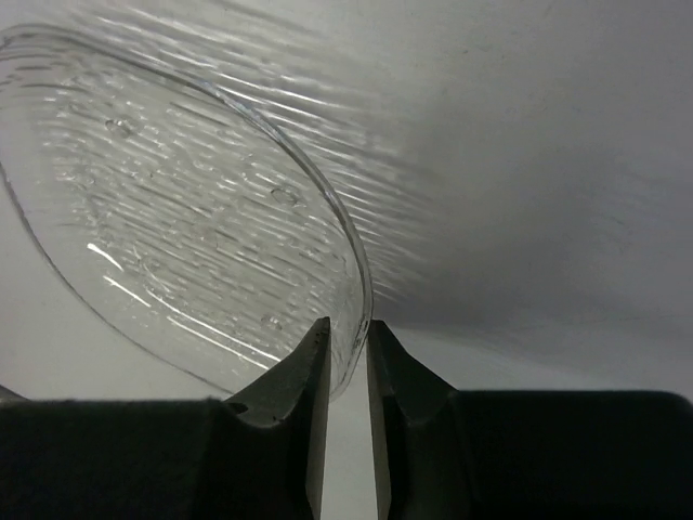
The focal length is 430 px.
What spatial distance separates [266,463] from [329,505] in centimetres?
28.6

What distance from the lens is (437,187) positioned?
115 millimetres

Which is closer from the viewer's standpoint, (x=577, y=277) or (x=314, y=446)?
(x=314, y=446)

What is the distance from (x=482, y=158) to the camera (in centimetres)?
10.5

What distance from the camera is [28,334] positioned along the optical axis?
31.5 centimetres

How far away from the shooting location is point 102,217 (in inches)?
7.20

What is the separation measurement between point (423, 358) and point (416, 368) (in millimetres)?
66

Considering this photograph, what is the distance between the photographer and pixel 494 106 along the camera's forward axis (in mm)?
97

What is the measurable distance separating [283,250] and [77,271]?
0.140m

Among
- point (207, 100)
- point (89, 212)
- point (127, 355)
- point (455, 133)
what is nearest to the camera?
point (455, 133)

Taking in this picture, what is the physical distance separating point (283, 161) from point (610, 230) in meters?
0.091

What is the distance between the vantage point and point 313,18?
100mm

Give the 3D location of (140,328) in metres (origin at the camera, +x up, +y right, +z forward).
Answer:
(-0.037, -0.118, 0.237)

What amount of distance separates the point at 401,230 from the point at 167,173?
0.087 metres

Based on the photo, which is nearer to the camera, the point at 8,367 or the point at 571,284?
the point at 571,284

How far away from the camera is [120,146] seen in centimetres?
15.1

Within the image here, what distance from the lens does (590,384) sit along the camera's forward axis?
0.137 m

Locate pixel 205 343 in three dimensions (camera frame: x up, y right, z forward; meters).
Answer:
(-0.042, -0.075, 0.219)

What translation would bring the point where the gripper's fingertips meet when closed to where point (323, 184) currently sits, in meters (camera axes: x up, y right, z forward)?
(0.047, -0.007, -0.021)

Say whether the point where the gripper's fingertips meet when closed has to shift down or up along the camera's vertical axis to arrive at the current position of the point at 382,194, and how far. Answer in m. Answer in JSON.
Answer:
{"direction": "up", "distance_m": 0.043}

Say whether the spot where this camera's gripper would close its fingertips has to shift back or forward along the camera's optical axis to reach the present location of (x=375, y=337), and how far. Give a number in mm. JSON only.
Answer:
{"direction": "back", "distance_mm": 26}

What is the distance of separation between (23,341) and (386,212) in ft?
1.133

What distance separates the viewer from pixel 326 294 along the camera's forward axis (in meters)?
0.158

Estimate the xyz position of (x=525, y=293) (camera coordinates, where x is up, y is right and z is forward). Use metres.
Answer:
(-0.009, 0.051, 0.125)

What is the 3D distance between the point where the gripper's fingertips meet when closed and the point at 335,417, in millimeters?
86

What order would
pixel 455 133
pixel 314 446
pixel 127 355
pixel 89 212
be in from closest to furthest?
1. pixel 314 446
2. pixel 455 133
3. pixel 89 212
4. pixel 127 355
